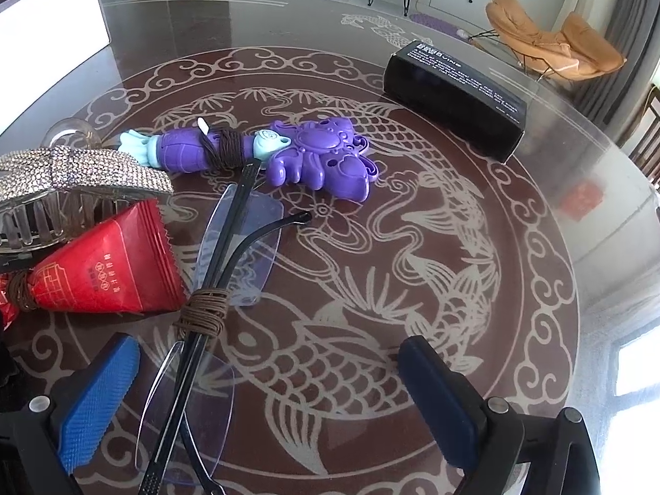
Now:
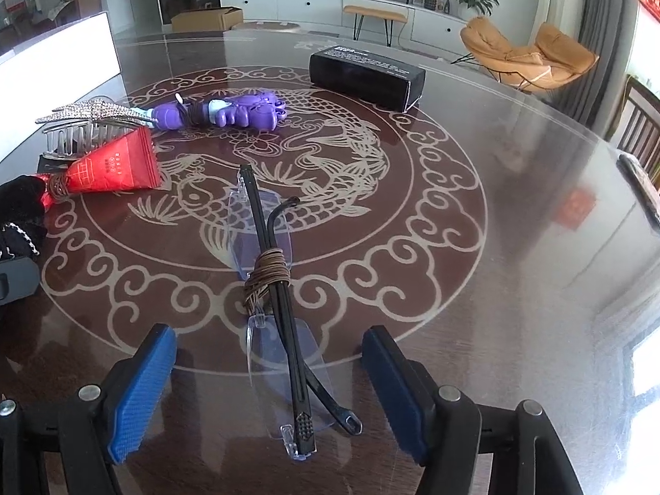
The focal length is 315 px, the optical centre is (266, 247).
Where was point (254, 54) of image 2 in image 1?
[292, 29]
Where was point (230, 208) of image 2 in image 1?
[308, 371]
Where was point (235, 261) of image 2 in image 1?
[322, 464]
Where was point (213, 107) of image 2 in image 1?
[262, 147]
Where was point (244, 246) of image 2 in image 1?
[332, 442]
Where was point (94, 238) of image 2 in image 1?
hidden
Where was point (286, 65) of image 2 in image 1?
[341, 53]
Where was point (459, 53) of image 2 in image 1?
[481, 27]
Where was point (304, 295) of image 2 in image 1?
out of view
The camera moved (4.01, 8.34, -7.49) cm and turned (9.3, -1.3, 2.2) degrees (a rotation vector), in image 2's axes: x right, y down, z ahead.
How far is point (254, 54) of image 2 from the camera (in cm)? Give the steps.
In image 1: (292, 29)
Lens distortion: too large to triangulate
Estimated depth ≈ 36.0 cm
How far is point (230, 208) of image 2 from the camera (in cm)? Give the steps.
In image 1: (308, 371)
Lens distortion: too large to triangulate
Estimated depth ≈ 17.5 cm
